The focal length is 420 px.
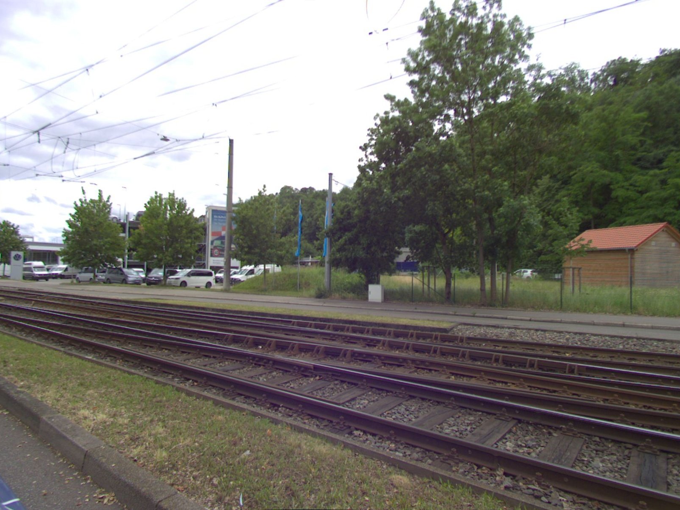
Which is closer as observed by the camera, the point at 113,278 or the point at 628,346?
the point at 628,346

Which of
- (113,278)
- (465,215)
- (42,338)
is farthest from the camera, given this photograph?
(113,278)

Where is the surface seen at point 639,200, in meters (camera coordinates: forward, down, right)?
(47.26, -5.67, 31.70)

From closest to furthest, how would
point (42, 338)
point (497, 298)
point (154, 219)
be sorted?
point (42, 338) < point (497, 298) < point (154, 219)

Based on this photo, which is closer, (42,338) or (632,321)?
(42,338)

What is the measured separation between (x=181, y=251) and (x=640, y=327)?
35230 mm

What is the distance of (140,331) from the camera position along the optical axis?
1087cm

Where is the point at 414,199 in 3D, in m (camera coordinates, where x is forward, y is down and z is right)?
(20.17, -2.55, 3.45)

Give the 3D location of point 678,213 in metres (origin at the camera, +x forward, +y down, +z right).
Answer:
(43.67, -3.96, 32.95)

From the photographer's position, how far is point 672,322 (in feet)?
52.7

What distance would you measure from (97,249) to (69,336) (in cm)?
3652

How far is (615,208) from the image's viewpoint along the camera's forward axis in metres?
51.3

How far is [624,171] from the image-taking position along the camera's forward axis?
52.2 m

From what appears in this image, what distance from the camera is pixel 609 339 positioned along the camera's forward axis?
33.5 feet

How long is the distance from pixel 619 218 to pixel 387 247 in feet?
130

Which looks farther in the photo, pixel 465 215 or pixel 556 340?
pixel 465 215

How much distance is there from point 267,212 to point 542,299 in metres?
18.5

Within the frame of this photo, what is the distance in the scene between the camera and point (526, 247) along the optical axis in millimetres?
21725

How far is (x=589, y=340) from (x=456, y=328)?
9.86ft

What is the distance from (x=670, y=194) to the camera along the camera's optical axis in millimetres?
44355

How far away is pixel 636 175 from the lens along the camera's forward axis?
50593 mm

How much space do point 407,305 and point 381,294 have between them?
1786 mm

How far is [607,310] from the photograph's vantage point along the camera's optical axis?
19092mm
